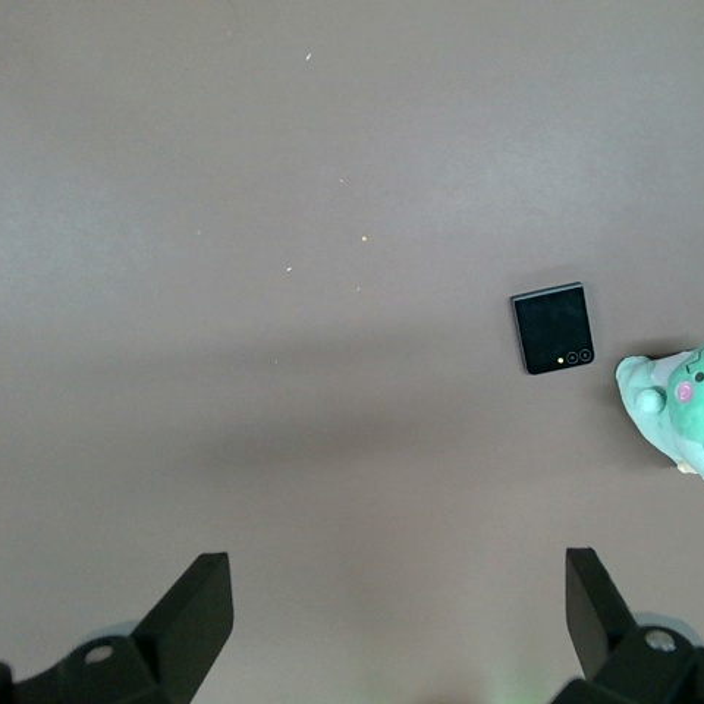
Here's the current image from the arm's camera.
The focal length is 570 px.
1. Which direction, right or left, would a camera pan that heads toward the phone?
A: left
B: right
B
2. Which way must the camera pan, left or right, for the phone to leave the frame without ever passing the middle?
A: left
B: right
A
